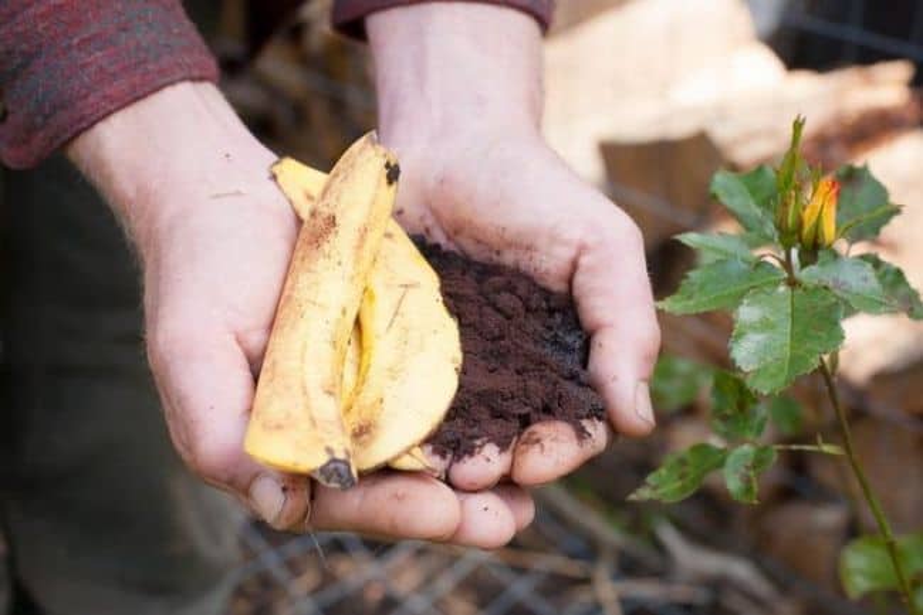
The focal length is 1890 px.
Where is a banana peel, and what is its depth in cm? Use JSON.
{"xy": [321, 321], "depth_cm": 79.2}
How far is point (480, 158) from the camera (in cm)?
91.5
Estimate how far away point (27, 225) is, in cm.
115.0
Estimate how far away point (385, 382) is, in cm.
80.4
